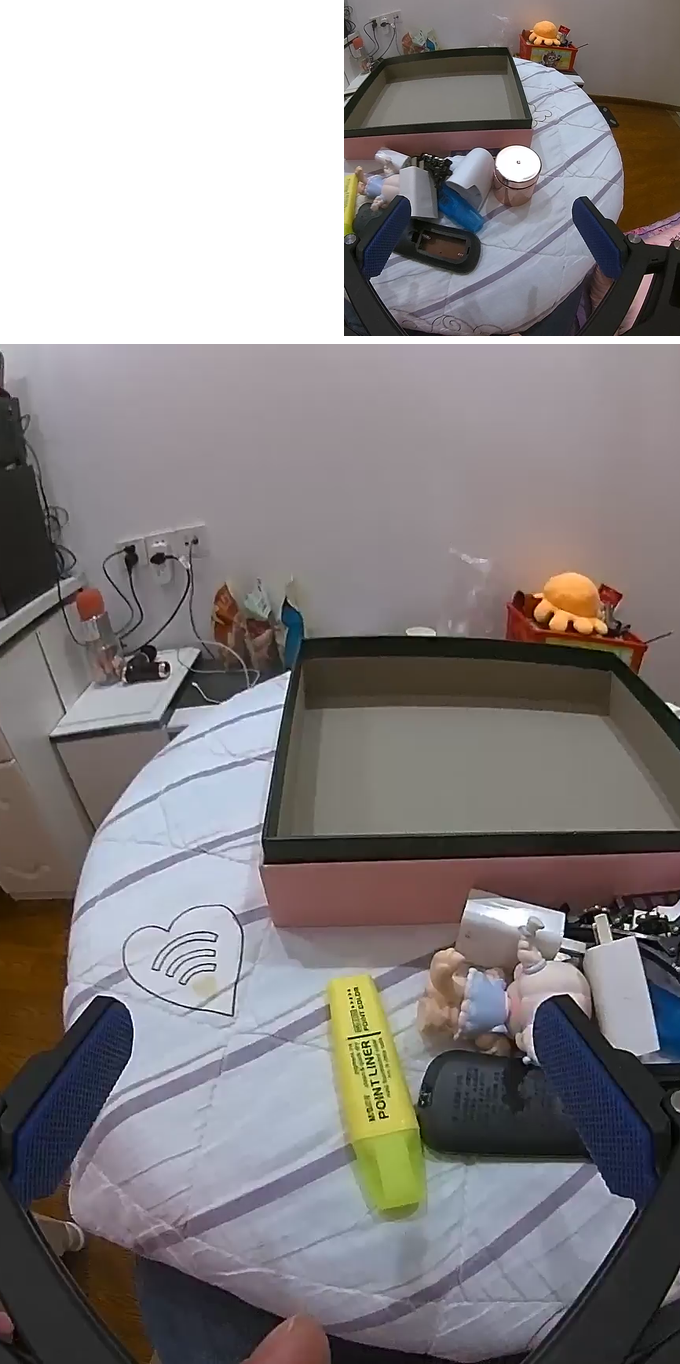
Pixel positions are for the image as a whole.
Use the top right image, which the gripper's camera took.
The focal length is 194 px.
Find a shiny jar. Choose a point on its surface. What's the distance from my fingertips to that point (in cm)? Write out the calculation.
Where the fingertips would meet: at (492, 196), depth ~ 12.9 cm
Shiny jar: at (517, 175), depth ~ 17.4 cm
Forward = object depth - fingertip depth = 17.4 - 12.9 = 4.5 cm
Right of the fingertips ~ 2.4 cm
Down from the fingertips ~ -0.8 cm
Distance = sqrt(forward**2 + right**2 + down**2) = sqrt(4.5**2 + 2.4**2 + (-0.8)**2) = 5.2 cm
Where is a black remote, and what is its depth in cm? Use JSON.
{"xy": [443, 245], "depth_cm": 16.7}
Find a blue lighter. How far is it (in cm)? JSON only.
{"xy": [459, 207], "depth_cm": 18.8}
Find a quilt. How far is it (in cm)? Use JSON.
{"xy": [556, 242], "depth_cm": 17.0}
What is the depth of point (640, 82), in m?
1.37
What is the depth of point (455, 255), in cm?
15.9
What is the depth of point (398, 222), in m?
0.09
